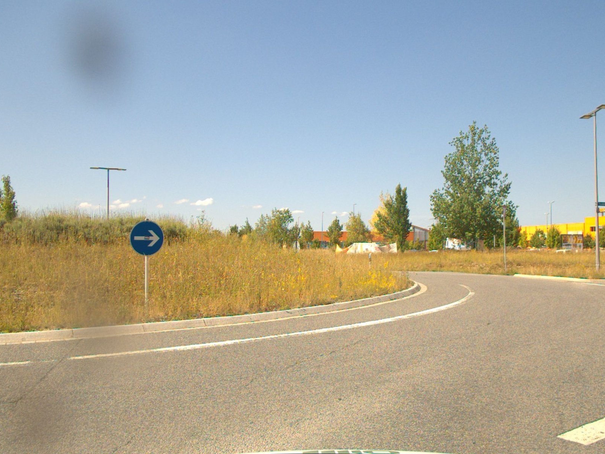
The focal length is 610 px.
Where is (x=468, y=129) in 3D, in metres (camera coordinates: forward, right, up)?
(49.92, 13.67, 7.61)

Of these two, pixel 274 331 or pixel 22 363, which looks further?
pixel 274 331

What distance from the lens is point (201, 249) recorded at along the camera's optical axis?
1759 cm

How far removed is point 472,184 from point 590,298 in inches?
1393

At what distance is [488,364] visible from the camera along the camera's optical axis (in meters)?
6.85

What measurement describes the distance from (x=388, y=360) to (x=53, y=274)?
772 centimetres

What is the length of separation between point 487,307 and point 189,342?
6.66 metres

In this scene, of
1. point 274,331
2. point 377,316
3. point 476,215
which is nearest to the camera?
point 274,331

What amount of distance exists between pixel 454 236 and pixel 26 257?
42768 millimetres

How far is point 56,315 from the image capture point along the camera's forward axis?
9.76 meters

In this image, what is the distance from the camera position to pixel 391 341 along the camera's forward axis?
8352mm

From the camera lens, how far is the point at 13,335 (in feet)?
27.4

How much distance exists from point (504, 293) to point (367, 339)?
8441 mm

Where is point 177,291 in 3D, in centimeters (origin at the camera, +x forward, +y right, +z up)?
(1232, -251, -123)

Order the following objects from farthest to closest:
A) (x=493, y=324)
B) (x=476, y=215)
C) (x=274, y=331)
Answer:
(x=476, y=215) → (x=493, y=324) → (x=274, y=331)

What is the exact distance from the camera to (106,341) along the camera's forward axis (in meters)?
8.44

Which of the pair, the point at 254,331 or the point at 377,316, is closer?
the point at 254,331

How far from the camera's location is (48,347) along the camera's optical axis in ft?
26.1

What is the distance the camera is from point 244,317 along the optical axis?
1033 centimetres

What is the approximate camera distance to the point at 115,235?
1674 centimetres

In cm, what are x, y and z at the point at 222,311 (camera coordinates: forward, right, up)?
(1063, -138, -139)

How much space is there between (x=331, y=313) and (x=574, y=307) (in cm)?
515

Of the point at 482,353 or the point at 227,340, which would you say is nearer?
the point at 482,353
